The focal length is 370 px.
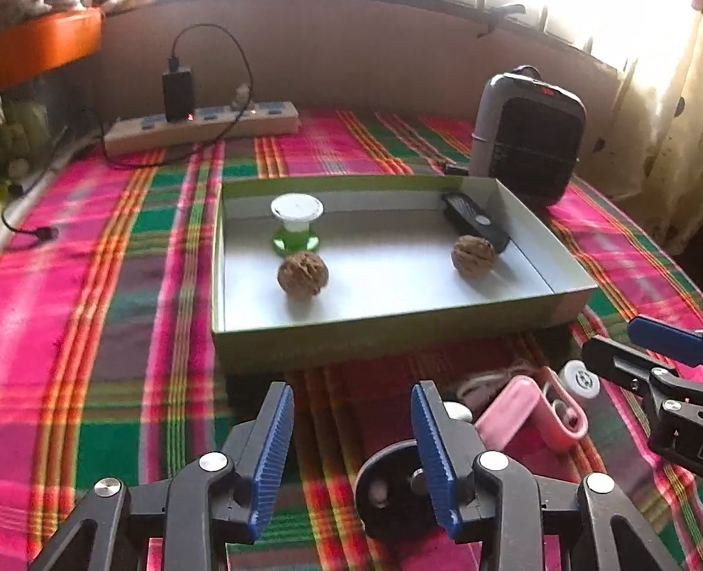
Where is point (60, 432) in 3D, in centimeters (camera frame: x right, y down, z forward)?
(-15.1, 7.4, 13.3)

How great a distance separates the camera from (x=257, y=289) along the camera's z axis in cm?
22.1

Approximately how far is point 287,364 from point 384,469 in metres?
0.07

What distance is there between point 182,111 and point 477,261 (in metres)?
0.39

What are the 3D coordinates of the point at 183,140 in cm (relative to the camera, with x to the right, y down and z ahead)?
(-20.7, -18.1, 39.2)

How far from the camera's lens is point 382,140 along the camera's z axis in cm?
45.3

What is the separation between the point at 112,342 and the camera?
17.9 centimetres

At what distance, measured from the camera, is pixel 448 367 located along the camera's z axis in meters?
0.20

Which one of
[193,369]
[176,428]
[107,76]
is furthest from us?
[107,76]

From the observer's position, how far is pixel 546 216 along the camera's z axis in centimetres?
35.1

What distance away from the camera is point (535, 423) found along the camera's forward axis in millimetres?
167

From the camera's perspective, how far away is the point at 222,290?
20.7 cm

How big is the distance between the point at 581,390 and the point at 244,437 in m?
0.18

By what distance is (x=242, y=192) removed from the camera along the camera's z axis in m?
0.26

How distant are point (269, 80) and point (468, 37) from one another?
0.35m

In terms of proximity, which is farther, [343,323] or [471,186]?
[471,186]

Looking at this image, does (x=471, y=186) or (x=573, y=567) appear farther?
(x=471, y=186)
